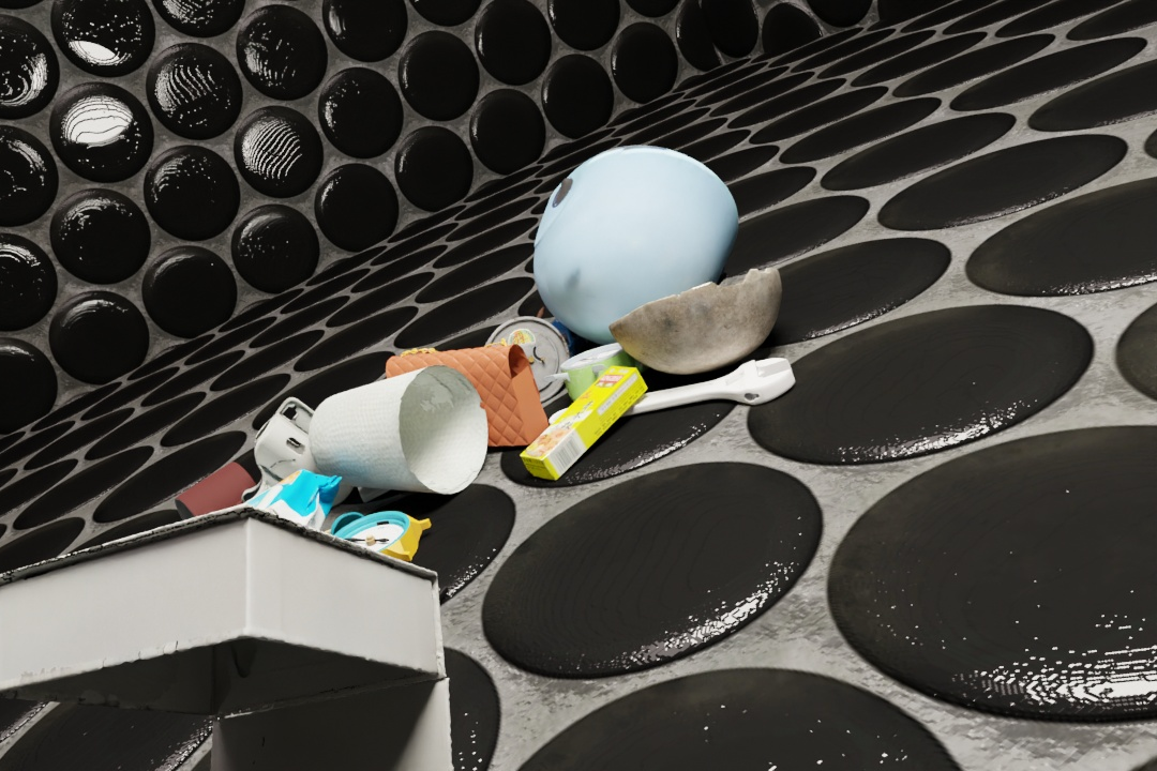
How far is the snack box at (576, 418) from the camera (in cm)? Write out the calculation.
Edge pixels: (529, 473), (637, 369)
Real size ≈ 15.0 cm
Size in pixels = sqrt((637 - 529)^2 + (473 - 369)^2) = 150 px
Focal length ≈ 980 px
Distance from the camera = focal length * real size / size in pixels = 980 * 15.0 / 150 = 98.0 cm
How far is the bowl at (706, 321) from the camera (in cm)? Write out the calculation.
Edge pixels: (614, 339), (781, 281)
Real size ≈ 18.0 cm
Size in pixels = sqrt((781 - 614)^2 + (339 - 281)^2) = 177 px
Distance from the camera = focal length * real size / size in pixels = 980 * 18.0 / 177 = 99.7 cm
